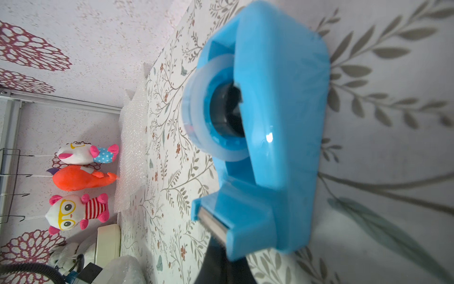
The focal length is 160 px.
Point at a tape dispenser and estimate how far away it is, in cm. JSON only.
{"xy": [270, 122], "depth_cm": 5.6}
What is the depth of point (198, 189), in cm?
16.5
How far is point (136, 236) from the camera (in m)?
0.389
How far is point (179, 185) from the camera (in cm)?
20.4
